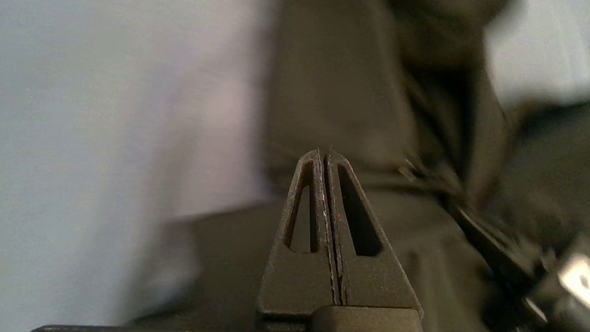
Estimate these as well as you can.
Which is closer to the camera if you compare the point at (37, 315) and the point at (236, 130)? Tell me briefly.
Pretty sure it's the point at (37, 315).
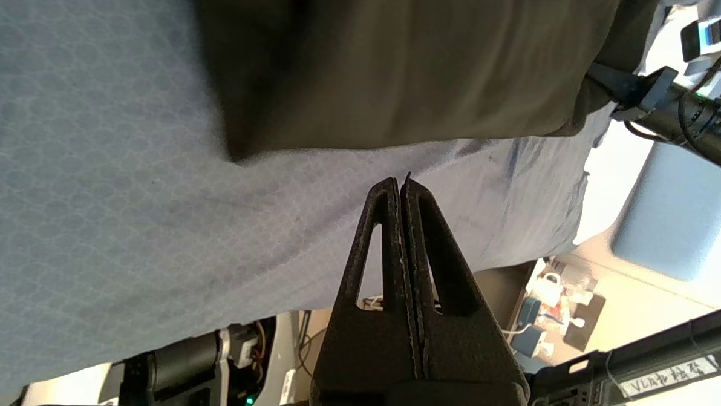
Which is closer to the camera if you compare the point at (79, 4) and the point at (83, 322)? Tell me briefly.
Pretty sure it's the point at (79, 4).
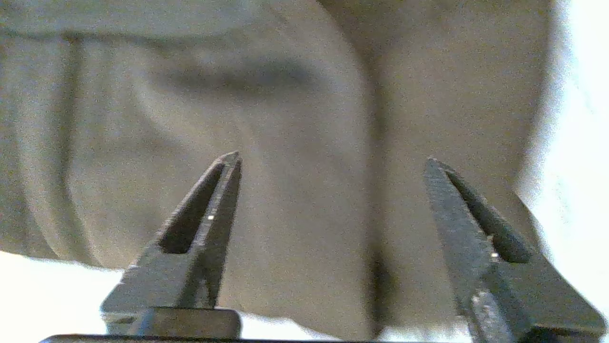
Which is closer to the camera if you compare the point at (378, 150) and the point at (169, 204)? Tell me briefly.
Pretty sure it's the point at (378, 150).
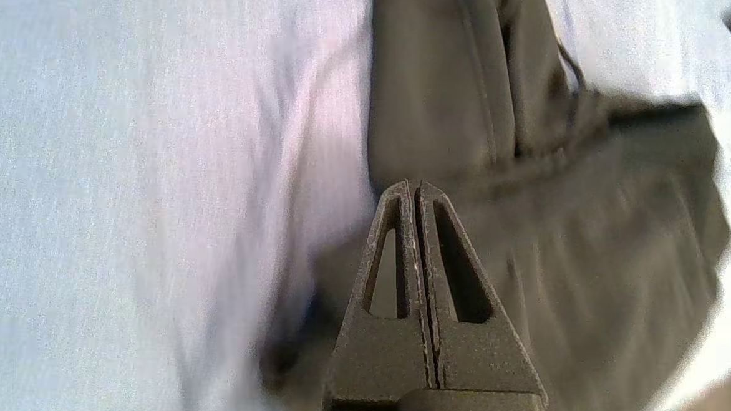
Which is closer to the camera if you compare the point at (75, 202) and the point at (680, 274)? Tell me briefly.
Pretty sure it's the point at (75, 202).
